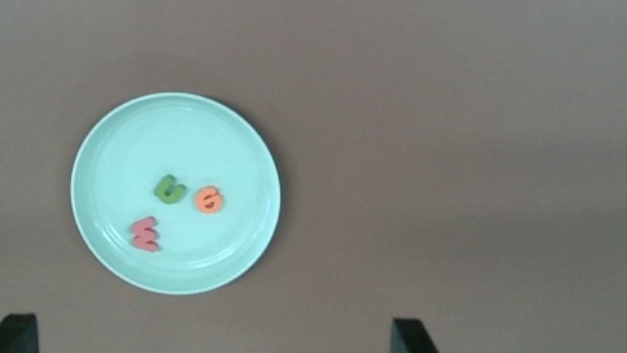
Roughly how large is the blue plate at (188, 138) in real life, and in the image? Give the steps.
Actual size ~ 19.8 cm
Edge pixels: (71, 193), (279, 193)
Size in pixels = 279 - 71 = 208 px
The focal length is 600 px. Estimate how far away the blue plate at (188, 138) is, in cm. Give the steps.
Depth = focal length * actual size / size in pixels = 600 * 19.8 / 208 = 57.1 cm
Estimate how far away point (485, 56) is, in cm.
55.6
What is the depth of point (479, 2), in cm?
54.8
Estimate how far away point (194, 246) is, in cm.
59.6
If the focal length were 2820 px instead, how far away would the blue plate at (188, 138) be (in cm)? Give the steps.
Depth = focal length * actual size / size in pixels = 2820 * 19.8 / 208 = 268.4 cm
